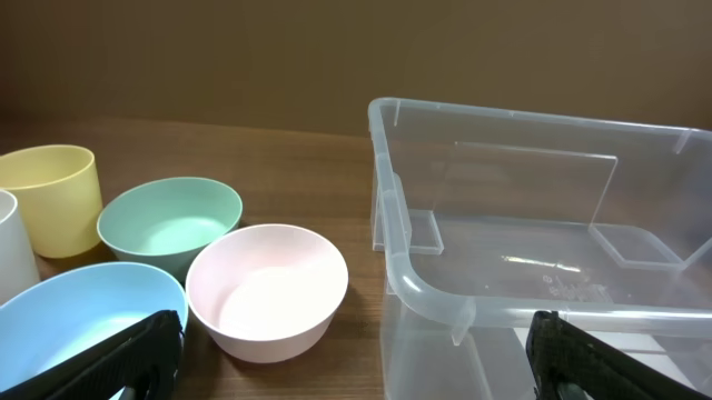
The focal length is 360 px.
From the end effector fingertips to the pink bowl at pixel (268,277) it is 0.243 m.
In the photo, the light blue bowl at pixel (87,303) is found to the left of the gripper.
The light blue bowl at pixel (87,303) lies ahead of the gripper tips, along the gripper axis, by 0.130 m.
The arm's lateral step to align the jaws with the green bowl at pixel (167,218) is 0.196 m left.
The axial distance from the jaws to the green bowl at pixel (167,218) is 0.254 m.
